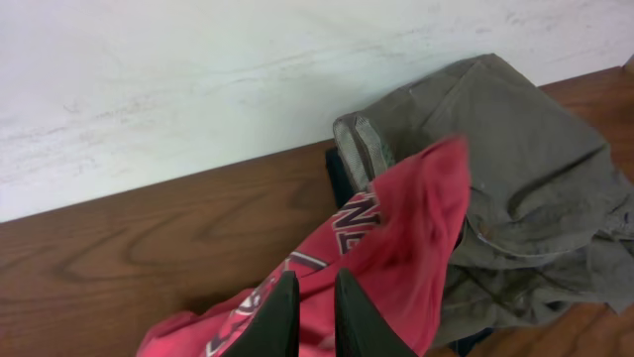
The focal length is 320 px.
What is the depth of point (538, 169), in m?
0.329
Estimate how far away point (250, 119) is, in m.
0.432
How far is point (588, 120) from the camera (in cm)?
46.1
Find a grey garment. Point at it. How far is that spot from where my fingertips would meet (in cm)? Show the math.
Where the fingertips would meet: at (313, 295), depth ≈ 9.5 cm
Grey garment: at (551, 191), depth ≈ 31.0 cm
Forward = object depth - fingertip depth = 31.0 - 9.5 = 21.5 cm
Right of the fingertips ≈ 23.2 cm
Down from the fingertips ≈ -2.0 cm
Distance = √(forward² + right² + down²) = √(21.5² + 23.2² + (-2.0)²) = 31.7 cm
